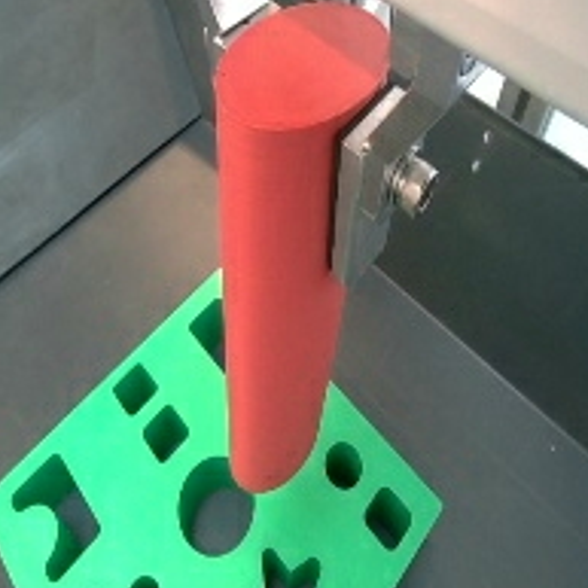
Question: green block visible? (yes/no)
Answer: Yes.

Question: Depth of the peg at x=287, y=254 from the viewer?
Answer: 12.5 cm.

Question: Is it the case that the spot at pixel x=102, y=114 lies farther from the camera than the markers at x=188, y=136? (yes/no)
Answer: Not in view.

Question: Can you tell how far the spot at pixel x=50, y=345 is from the camera?
Answer: 43.1 cm.

